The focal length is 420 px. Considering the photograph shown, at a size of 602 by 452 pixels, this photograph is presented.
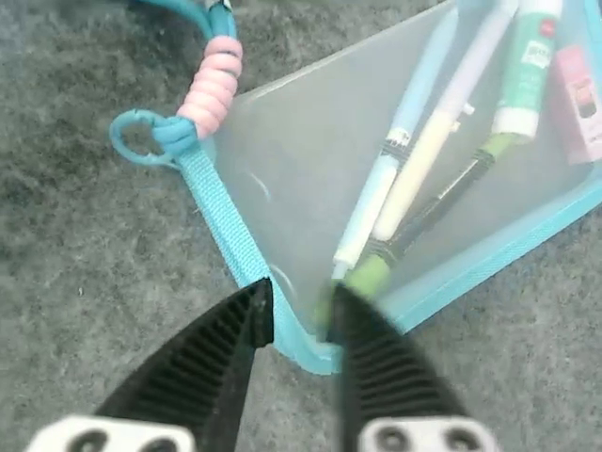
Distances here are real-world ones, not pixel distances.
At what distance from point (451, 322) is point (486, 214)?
0.06 meters

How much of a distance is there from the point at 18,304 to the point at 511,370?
235 mm

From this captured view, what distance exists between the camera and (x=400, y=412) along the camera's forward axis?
0.263ft

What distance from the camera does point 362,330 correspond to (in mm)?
105

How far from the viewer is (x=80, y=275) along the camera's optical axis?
0.571ft

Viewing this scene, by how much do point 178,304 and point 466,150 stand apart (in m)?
0.15

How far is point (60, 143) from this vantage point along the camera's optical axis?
17.1 centimetres

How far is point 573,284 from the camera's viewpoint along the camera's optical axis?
9.31 inches

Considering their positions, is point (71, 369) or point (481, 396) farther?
point (481, 396)

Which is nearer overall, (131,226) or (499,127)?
(131,226)

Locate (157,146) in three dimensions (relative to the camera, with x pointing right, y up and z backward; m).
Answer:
(-0.065, 0.034, -0.180)

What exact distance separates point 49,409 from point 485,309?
207 mm

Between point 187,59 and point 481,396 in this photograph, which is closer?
point 187,59

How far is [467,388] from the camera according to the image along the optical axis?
0.22 m

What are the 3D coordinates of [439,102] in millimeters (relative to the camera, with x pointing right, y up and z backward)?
(63, 60, -206)

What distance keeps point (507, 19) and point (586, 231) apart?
123mm

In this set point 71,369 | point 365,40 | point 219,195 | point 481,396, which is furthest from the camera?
point 481,396

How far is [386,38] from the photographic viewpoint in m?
0.20

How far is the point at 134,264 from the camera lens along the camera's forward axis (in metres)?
0.18

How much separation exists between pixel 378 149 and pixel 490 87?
0.07 m

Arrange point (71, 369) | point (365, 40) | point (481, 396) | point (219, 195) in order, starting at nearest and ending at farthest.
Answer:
point (219, 195)
point (71, 369)
point (365, 40)
point (481, 396)

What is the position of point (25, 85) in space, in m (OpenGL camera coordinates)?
(-0.112, 0.056, -0.168)

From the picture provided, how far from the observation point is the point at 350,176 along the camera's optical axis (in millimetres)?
193
